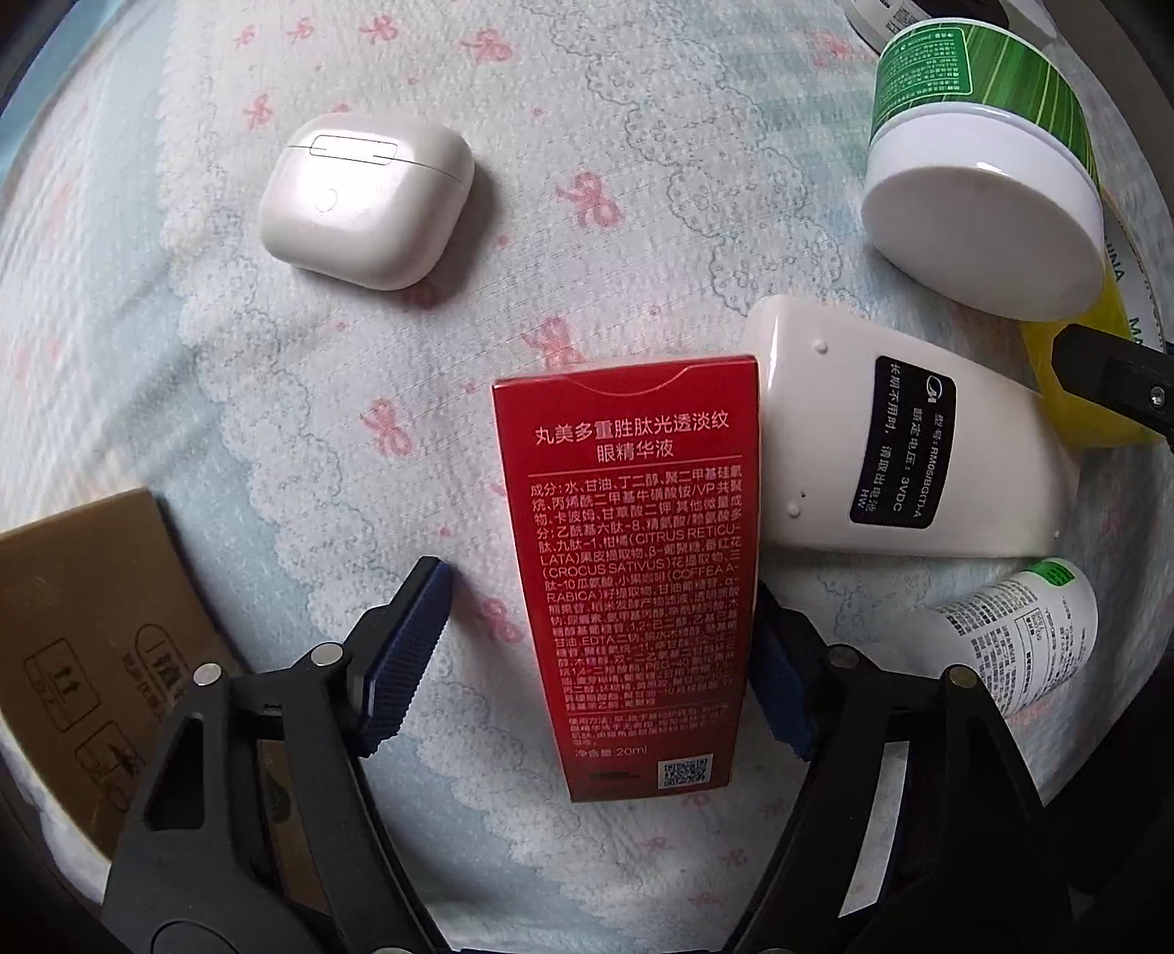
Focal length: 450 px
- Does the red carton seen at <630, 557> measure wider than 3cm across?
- yes
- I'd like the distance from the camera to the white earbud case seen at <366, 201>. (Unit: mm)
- 80mm
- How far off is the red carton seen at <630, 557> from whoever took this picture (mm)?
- 91mm
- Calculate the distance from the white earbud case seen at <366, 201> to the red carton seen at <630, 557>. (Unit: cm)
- 9.8cm
